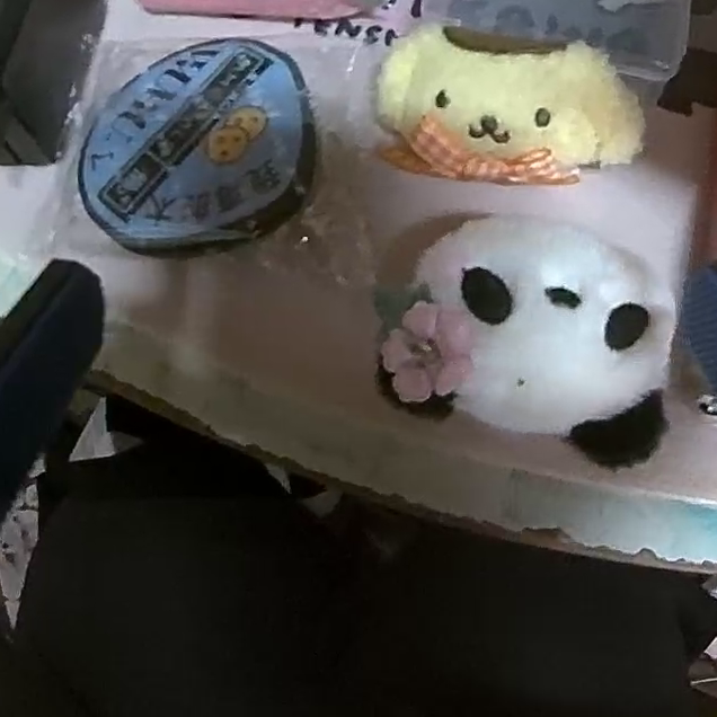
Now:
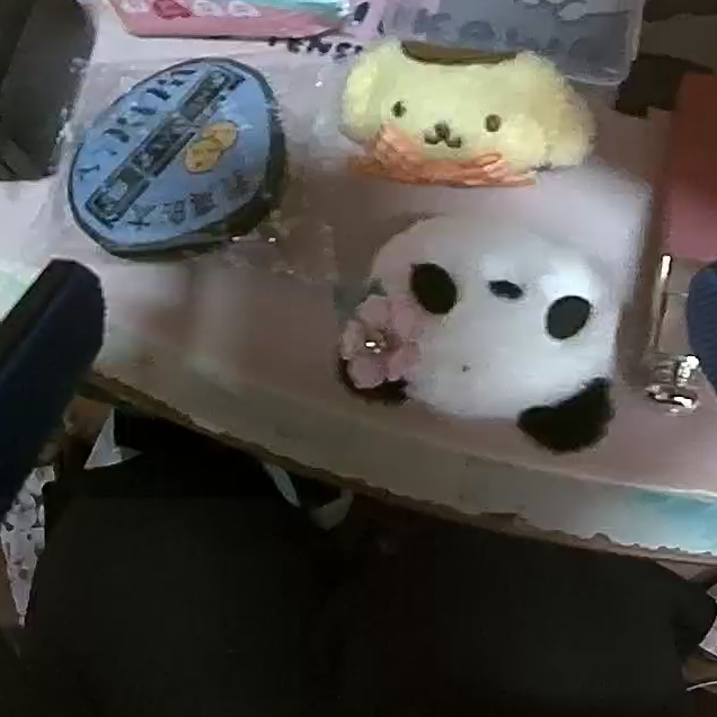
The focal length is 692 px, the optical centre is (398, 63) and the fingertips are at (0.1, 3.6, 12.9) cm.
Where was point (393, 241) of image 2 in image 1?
[440, 243]
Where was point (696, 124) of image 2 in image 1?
out of view
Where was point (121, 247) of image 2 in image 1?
[137, 242]
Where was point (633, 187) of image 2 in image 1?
[679, 188]
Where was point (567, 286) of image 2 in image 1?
[626, 294]
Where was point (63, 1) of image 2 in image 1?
out of view
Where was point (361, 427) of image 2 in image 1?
[401, 442]
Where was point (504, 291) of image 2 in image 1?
[561, 299]
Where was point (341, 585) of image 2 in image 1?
[342, 587]
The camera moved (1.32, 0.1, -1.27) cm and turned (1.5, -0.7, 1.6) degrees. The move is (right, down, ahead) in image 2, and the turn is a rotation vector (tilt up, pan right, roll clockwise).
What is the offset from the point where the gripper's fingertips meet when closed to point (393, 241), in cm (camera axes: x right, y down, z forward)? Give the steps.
In image 1: (440, 243)
Lens distortion: small
Without the rotation = (440, 243) rotated by (-1.5, 0.7, -1.6) degrees = (454, 261)
Shift in x = 454 - 393 = 61 px
Pixels from centre = 454 - 398 = 56 px
Depth = (focal length * move right - pixels from centre * move ahead) / shift = (692 * 1.32 - 56 * (-1.27)) / 61 = (913.44 - (-71.12)) / 61 = 984.56 / 61 = 16.1 cm
Right of the camera = (x - centre x) * depth / focal length = (393 - 398) * 16.1 / 692 = -0.1 cm
Down from the camera = (y - centre y) * depth / focal length = (241 - 63) * 16.1 / 692 = 4.1 cm
Offset = (right, down, depth) - fingertips = (-0.1, 4.1, 16.1) - (0.1, 3.6, 12.9) = (-0.2, 0.5, 3.2) cm
Between the fingers? no
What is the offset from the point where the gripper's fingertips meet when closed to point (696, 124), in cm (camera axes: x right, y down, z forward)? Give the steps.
In image 1: out of view, so can't triangulate
Estimated depth ≈ 17.9 cm
Right of the camera ≈ 8.3 cm
Down from the camera ≈ 1.7 cm
Offset = (right, down, depth) - fingertips = (8.3, 1.7, 17.9) - (0.1, 3.6, 12.9) = (8.2, -1.9, 5.0) cm
Between the fingers? no
